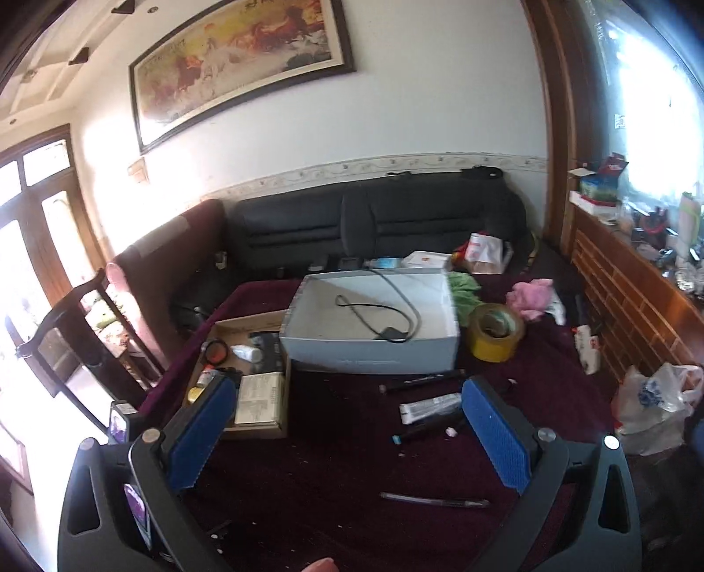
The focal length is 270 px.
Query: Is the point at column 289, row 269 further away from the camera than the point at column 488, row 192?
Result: Yep
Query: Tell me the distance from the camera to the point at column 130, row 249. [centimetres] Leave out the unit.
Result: 106.8
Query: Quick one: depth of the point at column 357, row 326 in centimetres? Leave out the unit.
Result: 56.7
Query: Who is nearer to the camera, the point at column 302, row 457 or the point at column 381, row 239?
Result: point at column 302, row 457
